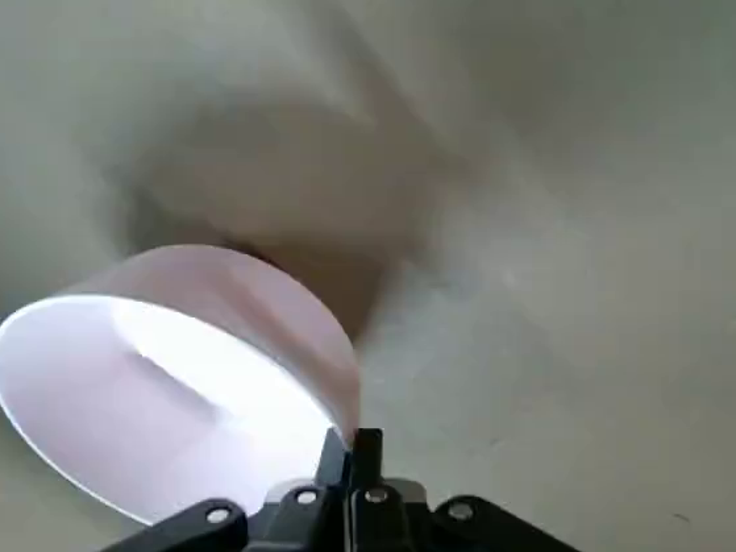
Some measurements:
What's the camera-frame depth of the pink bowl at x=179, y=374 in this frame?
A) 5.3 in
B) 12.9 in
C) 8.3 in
C
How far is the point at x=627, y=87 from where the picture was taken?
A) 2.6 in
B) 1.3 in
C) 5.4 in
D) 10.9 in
C
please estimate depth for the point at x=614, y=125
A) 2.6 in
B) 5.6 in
B
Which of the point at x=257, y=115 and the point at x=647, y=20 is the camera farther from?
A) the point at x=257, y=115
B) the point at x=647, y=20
A
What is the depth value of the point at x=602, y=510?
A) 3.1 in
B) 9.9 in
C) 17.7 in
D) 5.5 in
B
